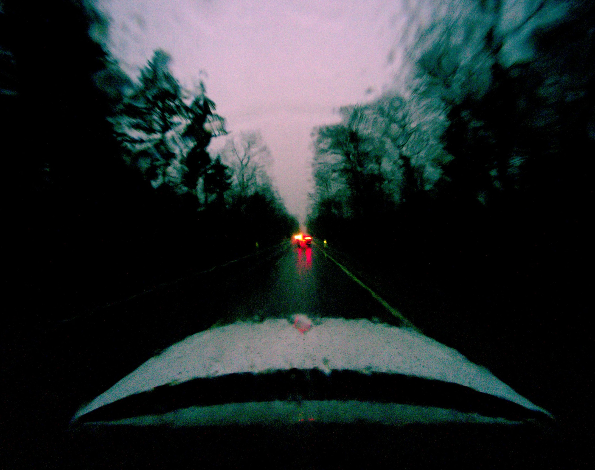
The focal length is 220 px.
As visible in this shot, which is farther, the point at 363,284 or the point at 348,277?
the point at 348,277

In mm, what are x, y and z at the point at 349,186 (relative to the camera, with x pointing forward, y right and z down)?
(35288, 7565, -7389)

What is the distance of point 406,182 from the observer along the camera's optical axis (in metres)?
19.7

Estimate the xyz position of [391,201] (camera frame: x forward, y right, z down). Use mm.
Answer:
(22973, 9256, -3246)

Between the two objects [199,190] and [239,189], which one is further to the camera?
[239,189]

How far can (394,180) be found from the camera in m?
19.4

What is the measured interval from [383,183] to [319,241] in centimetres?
966

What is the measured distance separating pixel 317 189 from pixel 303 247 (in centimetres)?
1071

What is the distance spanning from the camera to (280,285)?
7024 mm

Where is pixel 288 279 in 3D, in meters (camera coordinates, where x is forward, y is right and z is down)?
(7.73, -0.46, 1.57)

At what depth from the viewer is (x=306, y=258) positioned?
29357 mm

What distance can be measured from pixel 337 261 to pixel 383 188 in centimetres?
1456

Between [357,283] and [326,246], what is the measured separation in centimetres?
1964

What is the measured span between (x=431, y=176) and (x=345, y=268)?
9.67 metres

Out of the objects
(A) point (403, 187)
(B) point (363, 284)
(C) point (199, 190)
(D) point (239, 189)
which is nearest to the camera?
(B) point (363, 284)

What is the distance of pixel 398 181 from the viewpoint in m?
19.8

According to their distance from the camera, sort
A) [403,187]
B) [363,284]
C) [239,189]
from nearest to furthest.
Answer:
[363,284] → [403,187] → [239,189]

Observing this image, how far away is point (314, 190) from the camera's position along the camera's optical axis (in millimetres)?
35476

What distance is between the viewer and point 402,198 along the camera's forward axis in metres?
19.9

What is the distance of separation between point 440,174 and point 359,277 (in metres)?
9.90

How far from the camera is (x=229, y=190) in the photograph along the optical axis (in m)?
32.4

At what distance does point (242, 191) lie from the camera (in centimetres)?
4314
